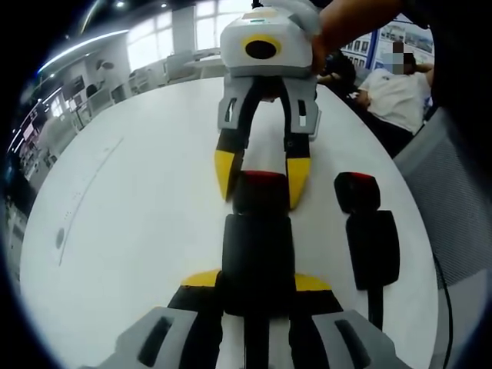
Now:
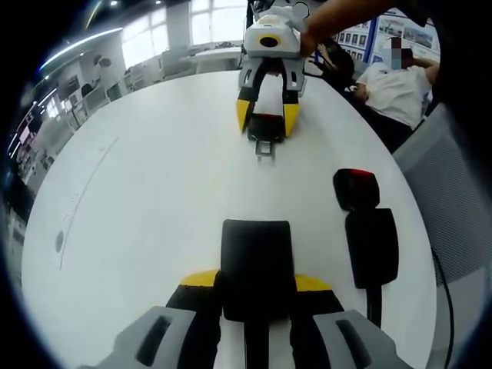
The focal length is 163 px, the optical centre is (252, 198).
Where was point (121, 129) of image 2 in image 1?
[126, 131]
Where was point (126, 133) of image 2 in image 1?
[130, 135]
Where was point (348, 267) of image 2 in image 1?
[349, 269]
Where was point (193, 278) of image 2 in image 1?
[194, 278]
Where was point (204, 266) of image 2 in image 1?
[206, 266]
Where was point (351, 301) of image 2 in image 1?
[351, 301]
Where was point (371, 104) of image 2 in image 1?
[373, 110]
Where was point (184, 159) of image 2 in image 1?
[188, 162]
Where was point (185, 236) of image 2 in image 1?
[188, 236]
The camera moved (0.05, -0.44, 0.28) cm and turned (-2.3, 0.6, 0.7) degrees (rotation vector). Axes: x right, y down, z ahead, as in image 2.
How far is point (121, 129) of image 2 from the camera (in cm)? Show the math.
Match in image 1: (126, 131)
Lens distortion: too large to triangulate
Depth by eye: about 26.4 cm
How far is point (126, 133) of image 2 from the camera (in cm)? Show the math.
Match in image 1: (130, 135)
Lens distortion: too large to triangulate
Depth by eye: about 25.0 cm
